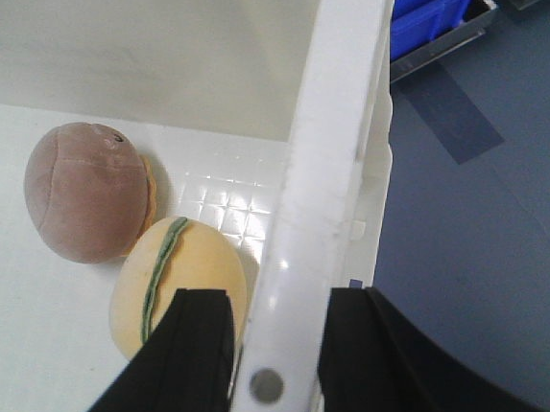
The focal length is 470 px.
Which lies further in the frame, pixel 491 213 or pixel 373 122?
pixel 491 213

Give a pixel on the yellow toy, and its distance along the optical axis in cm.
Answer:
(175, 273), 26.9 cm

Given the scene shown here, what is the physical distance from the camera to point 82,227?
0.294 metres

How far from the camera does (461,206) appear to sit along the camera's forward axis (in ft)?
3.811

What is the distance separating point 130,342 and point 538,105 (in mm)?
1246

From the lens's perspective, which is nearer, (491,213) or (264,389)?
(264,389)

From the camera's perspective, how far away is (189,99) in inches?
12.23

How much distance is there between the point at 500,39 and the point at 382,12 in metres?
1.315

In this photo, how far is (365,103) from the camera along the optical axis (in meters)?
0.112

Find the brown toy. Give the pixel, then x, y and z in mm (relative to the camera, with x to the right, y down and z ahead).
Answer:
(84, 193), at (-116, -8, 291)

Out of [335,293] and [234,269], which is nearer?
[335,293]

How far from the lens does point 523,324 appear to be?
1080 millimetres

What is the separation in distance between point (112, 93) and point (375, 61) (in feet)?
0.856

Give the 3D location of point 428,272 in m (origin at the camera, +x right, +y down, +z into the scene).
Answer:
(0.367, 0.159, 1.142)

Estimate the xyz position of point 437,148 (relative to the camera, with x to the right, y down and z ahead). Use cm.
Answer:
(41.4, -14.6, 121.5)

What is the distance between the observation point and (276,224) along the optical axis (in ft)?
0.339

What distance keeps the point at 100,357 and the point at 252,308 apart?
0.266 m

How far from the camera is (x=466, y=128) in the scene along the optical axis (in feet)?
3.975

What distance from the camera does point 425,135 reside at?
122.6cm
